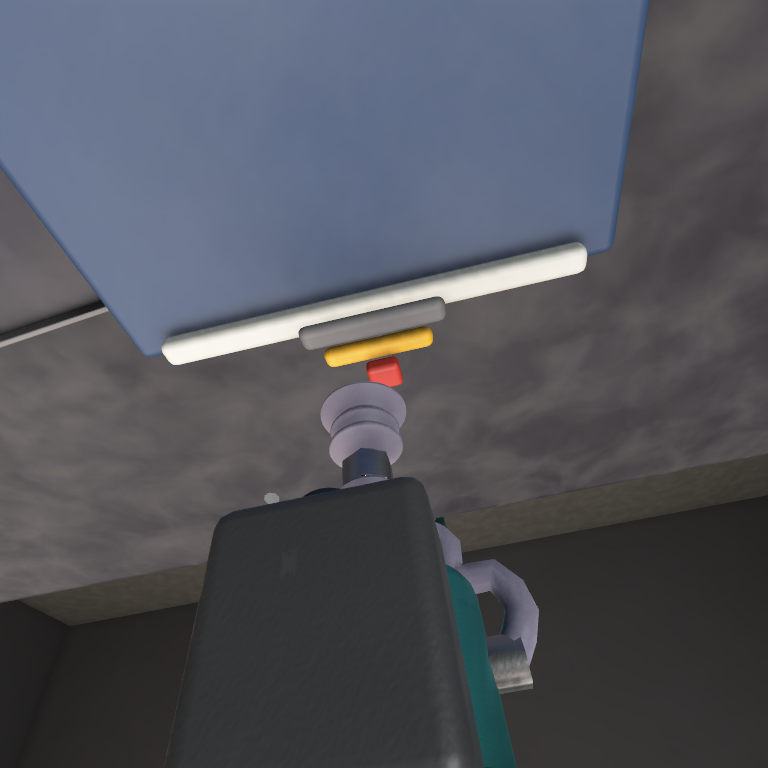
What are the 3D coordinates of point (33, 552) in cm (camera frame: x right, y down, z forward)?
(-28.0, 13.4, 37.1)

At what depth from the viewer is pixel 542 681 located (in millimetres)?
1663

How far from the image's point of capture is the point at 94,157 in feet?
0.413

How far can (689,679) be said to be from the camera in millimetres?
1581

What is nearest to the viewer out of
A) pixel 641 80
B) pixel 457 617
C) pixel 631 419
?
pixel 457 617

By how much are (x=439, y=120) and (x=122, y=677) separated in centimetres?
253.6

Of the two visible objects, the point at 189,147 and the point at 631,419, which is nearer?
the point at 189,147

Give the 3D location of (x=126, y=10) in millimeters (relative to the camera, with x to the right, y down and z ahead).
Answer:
(-59, -85, 106)

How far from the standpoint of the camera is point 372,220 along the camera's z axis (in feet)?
0.477

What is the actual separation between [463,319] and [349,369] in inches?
2.78

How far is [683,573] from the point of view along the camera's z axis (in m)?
1.813

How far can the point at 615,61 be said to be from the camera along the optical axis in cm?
12.2

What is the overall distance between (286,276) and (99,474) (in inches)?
9.58

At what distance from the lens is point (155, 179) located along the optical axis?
131 millimetres

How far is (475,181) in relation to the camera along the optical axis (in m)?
0.140

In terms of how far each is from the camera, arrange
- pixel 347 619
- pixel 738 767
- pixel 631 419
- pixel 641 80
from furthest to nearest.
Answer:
pixel 738 767 → pixel 631 419 → pixel 641 80 → pixel 347 619

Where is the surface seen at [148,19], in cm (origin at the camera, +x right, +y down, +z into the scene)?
(-5.4, -8.4, 10.7)

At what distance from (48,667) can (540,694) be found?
6.782 ft

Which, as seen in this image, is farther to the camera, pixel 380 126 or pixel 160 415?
pixel 160 415

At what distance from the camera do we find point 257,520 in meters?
0.066

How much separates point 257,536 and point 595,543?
2.203 meters

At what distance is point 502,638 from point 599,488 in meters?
1.925

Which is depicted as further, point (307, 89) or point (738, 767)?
point (738, 767)
